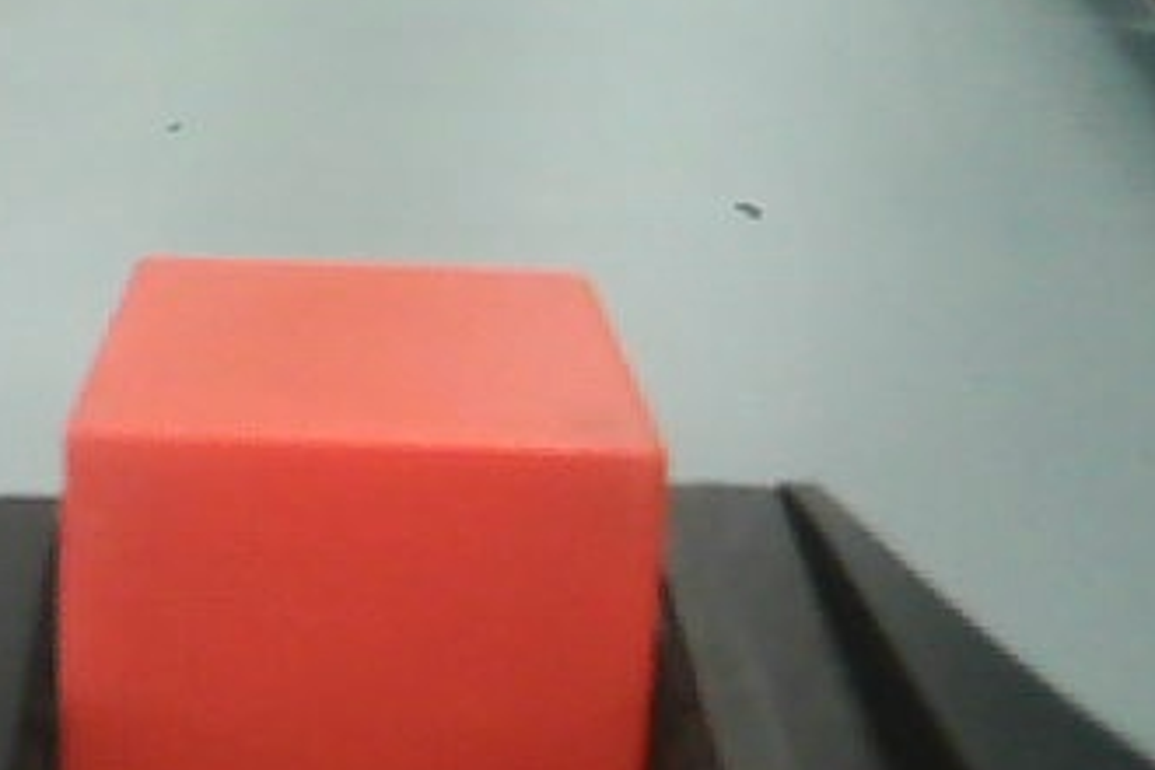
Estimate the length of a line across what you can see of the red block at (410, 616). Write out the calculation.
True size ≈ 3.6 cm
Endpoints: (60, 604), (651, 625)
Size in pixels = sqrt((651 - 60)^2 + (625 - 604)^2) = 591 px
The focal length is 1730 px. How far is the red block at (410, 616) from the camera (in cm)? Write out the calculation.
Depth = focal length * true size / size in pixels = 1730 * 3.6 / 591 = 10.5 cm
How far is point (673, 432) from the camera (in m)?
1.65
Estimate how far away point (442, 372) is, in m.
0.11
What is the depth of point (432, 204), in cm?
203.0
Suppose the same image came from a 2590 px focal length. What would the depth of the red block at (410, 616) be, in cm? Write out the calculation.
Depth = focal length * true size / size in pixels = 2590 * 3.6 / 591 = 15.8 cm
